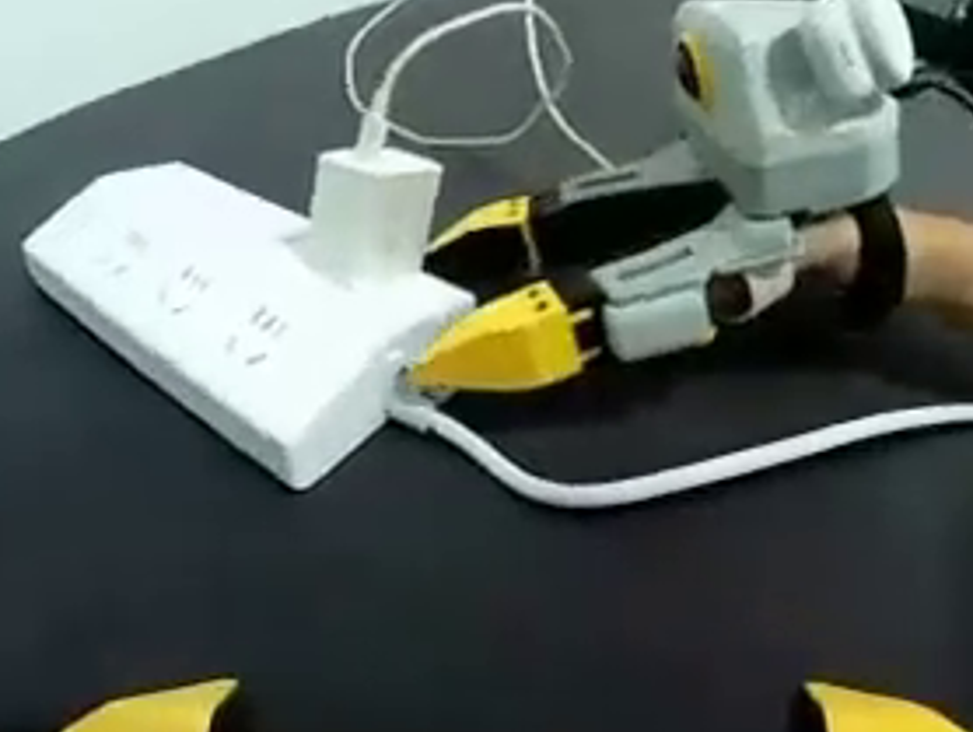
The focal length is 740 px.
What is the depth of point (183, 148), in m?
0.43
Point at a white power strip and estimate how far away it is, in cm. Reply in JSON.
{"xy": [225, 316], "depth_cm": 25.7}
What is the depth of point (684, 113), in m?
0.27
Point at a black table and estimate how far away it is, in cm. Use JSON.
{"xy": [71, 579], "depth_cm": 20.3}
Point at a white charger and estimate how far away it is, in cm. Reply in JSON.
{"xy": [376, 211], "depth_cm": 25.7}
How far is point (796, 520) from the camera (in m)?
0.24
